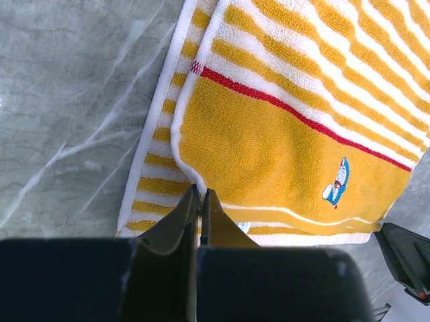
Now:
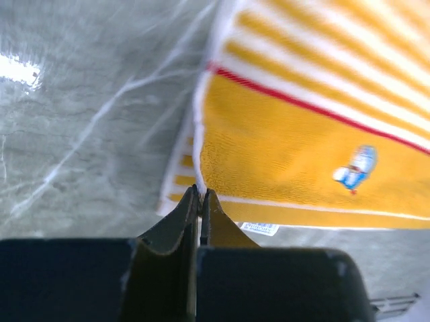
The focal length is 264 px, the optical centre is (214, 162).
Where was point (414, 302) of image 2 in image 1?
[387, 312]
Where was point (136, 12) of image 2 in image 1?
[61, 79]
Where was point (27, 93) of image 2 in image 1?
out of view
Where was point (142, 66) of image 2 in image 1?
[73, 133]
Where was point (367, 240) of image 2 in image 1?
hidden
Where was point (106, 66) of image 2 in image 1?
[30, 137]
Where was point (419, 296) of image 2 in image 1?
[391, 306]
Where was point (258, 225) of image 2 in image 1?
hidden
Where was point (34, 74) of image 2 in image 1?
out of view
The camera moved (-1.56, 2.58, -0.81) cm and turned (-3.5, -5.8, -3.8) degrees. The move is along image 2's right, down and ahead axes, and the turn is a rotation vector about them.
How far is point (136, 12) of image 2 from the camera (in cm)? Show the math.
In image 1: (61, 79)
Lens distortion: small
Without the rotation = (61, 79) rotated by (3.5, 5.8, 3.8) degrees = (98, 57)
Parallax in y = 57 - 12 = 45 px
Pixels from centre = 57 - 162 = -105 px
Depth = (focal length * move down - pixels from centre * move ahead) / parallax = (264 * 2.58 - (-105) * (-0.81)) / 45 = (681.12 - 85.05) / 45 = 596.07 / 45 = 13.2 cm
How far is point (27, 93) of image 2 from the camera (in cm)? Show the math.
In image 1: out of view, so can't triangulate
Depth by eye: about 13.0 cm
